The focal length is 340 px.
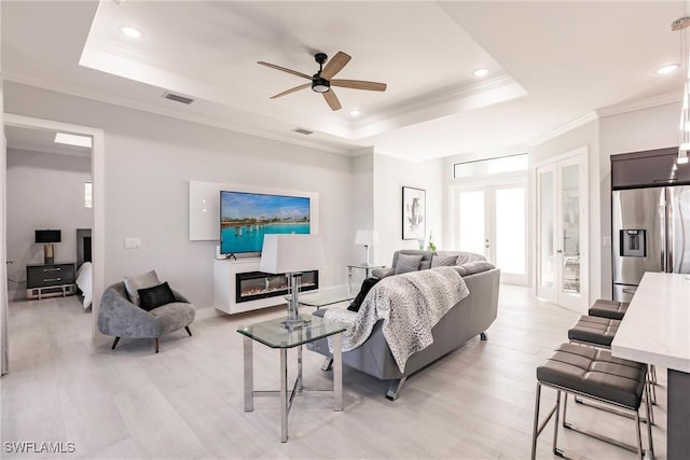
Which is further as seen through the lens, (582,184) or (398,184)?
(398,184)

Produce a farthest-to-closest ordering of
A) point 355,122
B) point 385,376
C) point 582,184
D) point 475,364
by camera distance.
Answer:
1. point 355,122
2. point 582,184
3. point 475,364
4. point 385,376

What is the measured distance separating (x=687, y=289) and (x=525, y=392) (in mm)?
1274

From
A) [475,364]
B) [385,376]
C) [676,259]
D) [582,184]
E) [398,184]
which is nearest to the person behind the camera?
[385,376]

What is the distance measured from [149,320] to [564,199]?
587 centimetres

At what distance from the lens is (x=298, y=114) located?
5.00 metres

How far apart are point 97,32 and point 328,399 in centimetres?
380

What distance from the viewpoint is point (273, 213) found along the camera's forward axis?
545cm

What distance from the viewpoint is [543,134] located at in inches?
223

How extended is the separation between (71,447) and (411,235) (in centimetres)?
632

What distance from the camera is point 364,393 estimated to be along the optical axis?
8.68 ft

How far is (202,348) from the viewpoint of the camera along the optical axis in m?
3.65

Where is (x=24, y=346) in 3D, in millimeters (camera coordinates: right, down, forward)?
(-3477, 1262, 3695)

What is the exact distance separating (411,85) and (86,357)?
4714mm

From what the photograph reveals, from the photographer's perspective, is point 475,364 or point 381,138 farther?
point 381,138

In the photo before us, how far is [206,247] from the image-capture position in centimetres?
480

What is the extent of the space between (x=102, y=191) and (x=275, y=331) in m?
2.99

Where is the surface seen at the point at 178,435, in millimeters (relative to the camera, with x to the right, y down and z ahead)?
(-1045, 1292, 2139)

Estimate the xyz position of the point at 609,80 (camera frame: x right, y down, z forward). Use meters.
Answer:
(2.79, -1.58, 3.59)

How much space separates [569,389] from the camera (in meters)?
1.62

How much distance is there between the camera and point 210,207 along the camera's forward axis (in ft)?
15.7

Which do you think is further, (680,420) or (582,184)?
(582,184)

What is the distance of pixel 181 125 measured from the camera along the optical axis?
456 cm
